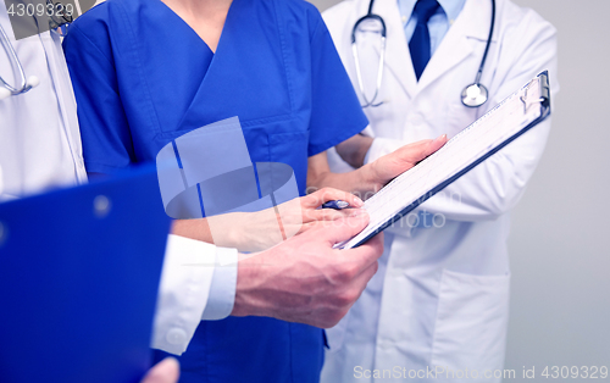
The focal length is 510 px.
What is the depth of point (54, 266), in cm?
36.4
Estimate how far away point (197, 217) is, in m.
0.70
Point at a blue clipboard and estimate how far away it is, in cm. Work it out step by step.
Location: (472, 164)
Edge pixels: (338, 246), (548, 93)
Apparent size = √((548 − 338)² + (246 − 93)²) = 260 px
Real size ≈ 26.2 cm
Distance from the camera = focal length × real size ÷ apparent size = 510 × 26.2 ÷ 260 = 51.4 cm
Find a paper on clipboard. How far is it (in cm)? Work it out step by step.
Location: (455, 157)
Edge pixels: (336, 245), (548, 87)
Apparent size = √((548 − 336)² + (245 − 87)²) = 264 px
Real size ≈ 27.7 cm
Distance from the camera = focal length × real size ÷ apparent size = 510 × 27.7 ÷ 264 = 53.5 cm
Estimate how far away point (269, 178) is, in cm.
75.3
